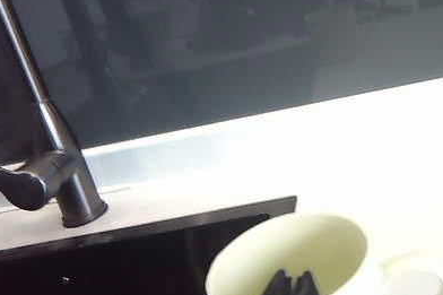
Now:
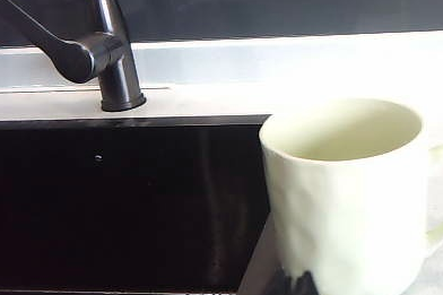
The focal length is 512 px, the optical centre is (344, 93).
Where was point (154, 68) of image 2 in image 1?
[112, 170]
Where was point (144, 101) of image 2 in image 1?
[105, 208]
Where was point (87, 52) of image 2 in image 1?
[37, 179]
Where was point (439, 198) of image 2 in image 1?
[406, 285]
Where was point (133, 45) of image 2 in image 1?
[88, 152]
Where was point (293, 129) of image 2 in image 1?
[243, 262]
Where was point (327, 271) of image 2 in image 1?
out of view
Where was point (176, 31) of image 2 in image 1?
[130, 128]
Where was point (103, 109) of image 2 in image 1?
[65, 225]
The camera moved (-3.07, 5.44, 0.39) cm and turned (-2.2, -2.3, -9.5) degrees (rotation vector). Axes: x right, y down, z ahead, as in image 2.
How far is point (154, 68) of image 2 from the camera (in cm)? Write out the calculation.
Same point in image 1: (112, 170)
Lens distortion: small
Corrected for the turn = (112, 170) rotated by (2.2, 2.3, 9.5) degrees = (129, 112)
Disparity in y = 112 - 68 = 44 px
Pixels from centre = 112 - 93 = 19 px
Depth = (focal length · move down - pixels from centre · move ahead) / disparity = (512 · 5.44 - 19 · 0.39) / 44 = (2785.28 - 7.41) / 44 = 2777.87 / 44 = 63.1 cm
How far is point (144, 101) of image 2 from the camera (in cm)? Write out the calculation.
Same point in image 1: (105, 208)
Lens distortion: small
Corrected for the turn = (105, 208) rotated by (2.2, 2.3, 9.5) degrees = (117, 148)
Disparity in y = 148 - 101 = 47 px
Pixels from centre = 148 - 93 = 55 px
Depth = (focal length · move down - pixels from centre · move ahead) / disparity = (512 · 5.44 - 55 · 0.39) / 47 = (2785.28 - 21.45) / 47 = 2763.83 / 47 = 58.8 cm
